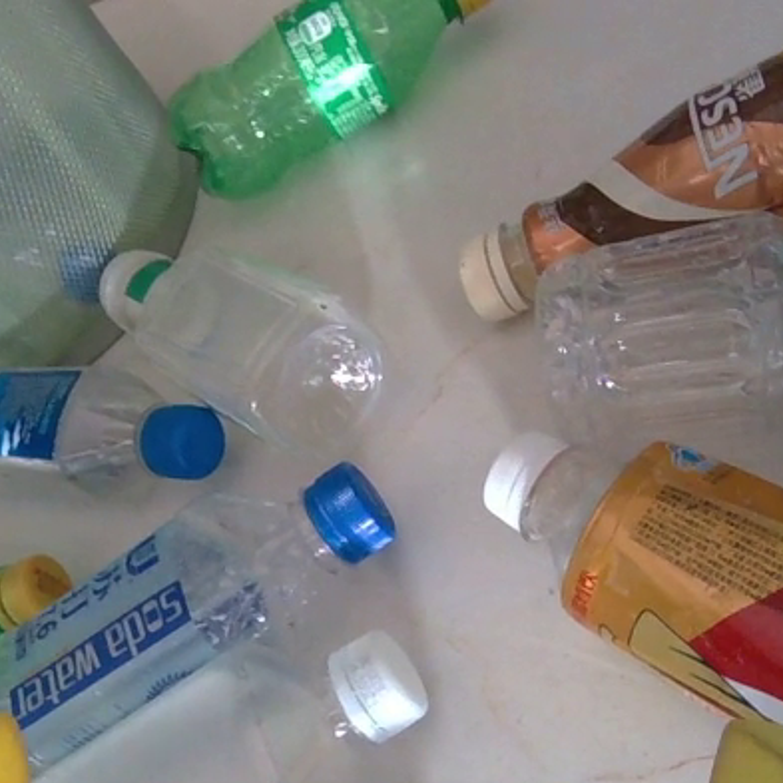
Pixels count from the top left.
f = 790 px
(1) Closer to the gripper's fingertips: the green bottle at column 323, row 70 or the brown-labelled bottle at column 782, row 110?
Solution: The brown-labelled bottle
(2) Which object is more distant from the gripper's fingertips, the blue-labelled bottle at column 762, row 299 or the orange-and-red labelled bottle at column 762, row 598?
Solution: The blue-labelled bottle
